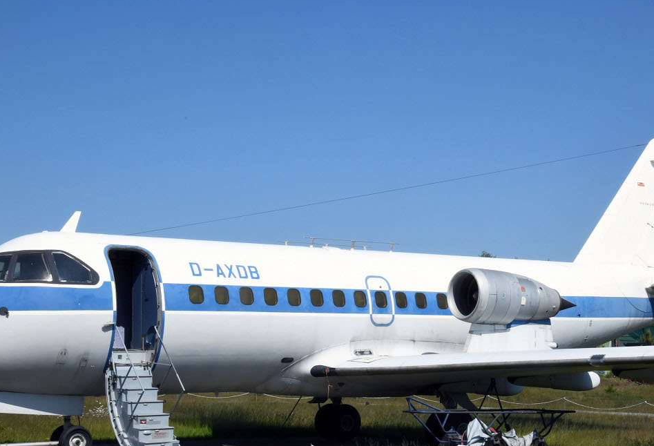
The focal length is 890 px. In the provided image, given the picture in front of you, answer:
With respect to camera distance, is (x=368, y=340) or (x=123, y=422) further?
(x=368, y=340)

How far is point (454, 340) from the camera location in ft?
70.1

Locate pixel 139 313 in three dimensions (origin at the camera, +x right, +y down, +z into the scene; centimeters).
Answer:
(-381, 185, 1835)

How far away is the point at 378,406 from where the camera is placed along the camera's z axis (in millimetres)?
32427

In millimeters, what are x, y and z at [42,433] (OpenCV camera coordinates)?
(-6995, 5222, 22165)

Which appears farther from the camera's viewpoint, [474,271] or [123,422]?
[474,271]

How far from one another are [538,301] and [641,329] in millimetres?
5301

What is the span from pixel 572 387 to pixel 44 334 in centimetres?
1266

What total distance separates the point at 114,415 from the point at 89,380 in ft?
3.93

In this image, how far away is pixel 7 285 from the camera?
16.3 metres

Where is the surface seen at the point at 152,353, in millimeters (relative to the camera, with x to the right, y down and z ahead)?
(-3314, 2503, 17133)

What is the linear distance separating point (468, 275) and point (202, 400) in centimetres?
1767

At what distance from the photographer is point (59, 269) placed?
16.7m

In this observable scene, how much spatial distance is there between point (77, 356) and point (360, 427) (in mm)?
8529

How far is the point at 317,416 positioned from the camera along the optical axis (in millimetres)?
21879

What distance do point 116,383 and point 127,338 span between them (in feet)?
7.57

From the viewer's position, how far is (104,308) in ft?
55.2

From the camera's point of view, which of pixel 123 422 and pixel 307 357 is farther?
pixel 307 357

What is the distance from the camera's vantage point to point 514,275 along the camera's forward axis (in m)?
20.6

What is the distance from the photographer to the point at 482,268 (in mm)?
20472

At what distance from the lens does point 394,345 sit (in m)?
20.4
